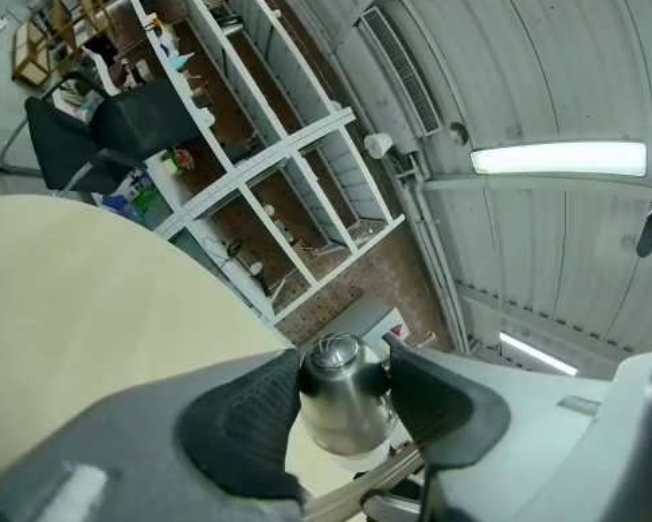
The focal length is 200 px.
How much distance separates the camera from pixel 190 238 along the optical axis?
4.527 feet

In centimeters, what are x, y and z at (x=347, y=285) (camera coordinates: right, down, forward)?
(24.9, 29.2, 233.5)

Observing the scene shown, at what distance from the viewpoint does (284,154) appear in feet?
3.881

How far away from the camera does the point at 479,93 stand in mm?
1011

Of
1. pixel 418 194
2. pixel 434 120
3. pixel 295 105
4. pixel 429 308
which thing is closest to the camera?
pixel 434 120

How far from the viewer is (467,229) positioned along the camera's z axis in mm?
2071

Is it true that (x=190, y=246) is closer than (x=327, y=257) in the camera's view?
Yes

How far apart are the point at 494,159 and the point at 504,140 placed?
1.262 feet

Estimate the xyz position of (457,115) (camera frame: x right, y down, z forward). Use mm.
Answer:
(1127, -1265, 1296)

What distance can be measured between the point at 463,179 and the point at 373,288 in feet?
5.211

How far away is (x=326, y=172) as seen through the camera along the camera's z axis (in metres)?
1.893

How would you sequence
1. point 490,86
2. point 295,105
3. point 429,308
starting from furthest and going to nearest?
1. point 429,308
2. point 295,105
3. point 490,86

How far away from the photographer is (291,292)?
210.8 centimetres

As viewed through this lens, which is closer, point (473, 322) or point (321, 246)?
point (321, 246)

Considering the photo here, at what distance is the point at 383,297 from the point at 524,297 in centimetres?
179.8

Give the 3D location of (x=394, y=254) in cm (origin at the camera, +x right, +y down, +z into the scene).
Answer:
(87.1, -7.4, 247.6)

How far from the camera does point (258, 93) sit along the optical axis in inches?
40.36

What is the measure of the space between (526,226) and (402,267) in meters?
1.520

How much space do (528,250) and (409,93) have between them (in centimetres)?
186.5

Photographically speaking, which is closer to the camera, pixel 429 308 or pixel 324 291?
pixel 324 291

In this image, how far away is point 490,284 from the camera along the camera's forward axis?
2.234m

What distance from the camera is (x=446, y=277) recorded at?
7.872ft

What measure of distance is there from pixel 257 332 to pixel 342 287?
1742mm
